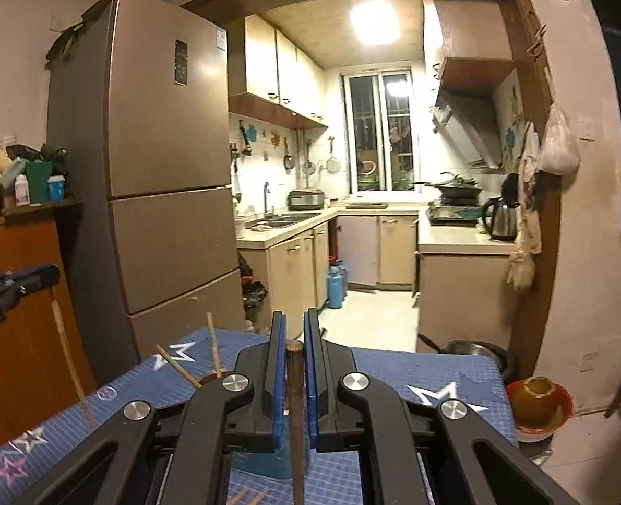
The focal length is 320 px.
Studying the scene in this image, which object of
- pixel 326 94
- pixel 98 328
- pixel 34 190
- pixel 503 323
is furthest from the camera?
pixel 326 94

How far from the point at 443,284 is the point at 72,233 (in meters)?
1.585

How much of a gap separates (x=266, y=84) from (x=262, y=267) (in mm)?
1222

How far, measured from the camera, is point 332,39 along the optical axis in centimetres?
234.5

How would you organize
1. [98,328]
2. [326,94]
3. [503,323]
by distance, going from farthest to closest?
1. [326,94]
2. [503,323]
3. [98,328]

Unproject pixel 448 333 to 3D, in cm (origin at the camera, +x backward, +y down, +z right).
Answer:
(-149.7, 41.8, 70.0)

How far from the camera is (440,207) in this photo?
1938 mm

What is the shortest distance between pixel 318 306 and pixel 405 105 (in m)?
2.287

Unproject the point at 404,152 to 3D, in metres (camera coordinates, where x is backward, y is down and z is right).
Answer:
(-3.264, -1.064, 1.030)

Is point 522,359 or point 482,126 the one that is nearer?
point 522,359

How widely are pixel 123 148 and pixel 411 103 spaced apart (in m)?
3.073

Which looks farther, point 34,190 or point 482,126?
point 482,126

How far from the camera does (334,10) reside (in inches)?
71.03

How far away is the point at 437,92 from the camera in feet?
5.795

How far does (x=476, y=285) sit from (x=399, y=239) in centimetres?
150.7

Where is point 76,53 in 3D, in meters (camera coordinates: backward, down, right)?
(-0.765, -0.714, -0.842)

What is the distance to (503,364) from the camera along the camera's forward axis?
122.0 centimetres

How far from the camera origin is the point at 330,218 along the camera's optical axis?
2877 millimetres

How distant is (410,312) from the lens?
2.558 m

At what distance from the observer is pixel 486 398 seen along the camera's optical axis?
0.483m

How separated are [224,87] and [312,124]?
2.046 metres

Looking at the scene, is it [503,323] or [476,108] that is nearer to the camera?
[503,323]

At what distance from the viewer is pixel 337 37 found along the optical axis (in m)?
2.315
